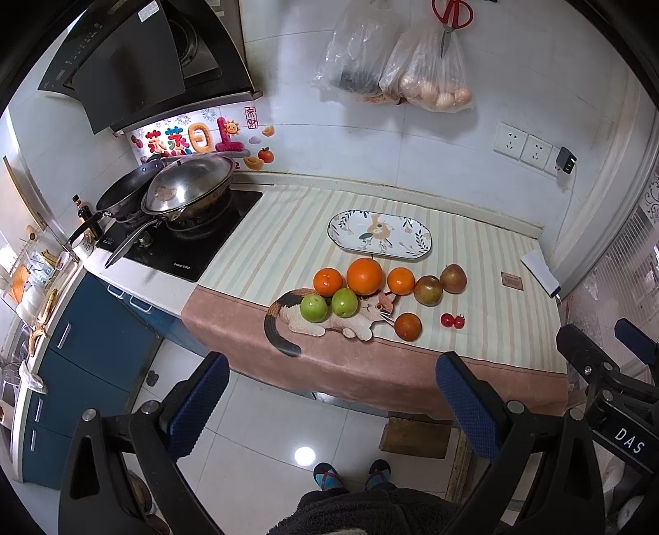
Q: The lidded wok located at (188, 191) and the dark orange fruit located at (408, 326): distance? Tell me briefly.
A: Estimated: 64.0 centimetres.
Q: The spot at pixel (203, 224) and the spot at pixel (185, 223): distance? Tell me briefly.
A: Estimated: 5.9 centimetres.
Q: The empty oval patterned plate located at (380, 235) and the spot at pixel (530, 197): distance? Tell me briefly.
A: Estimated: 52.7 centimetres.
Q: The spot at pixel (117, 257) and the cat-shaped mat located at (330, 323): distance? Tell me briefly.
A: Estimated: 56.7 centimetres.
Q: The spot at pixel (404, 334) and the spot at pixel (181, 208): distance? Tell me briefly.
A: Estimated: 61.5 centimetres.
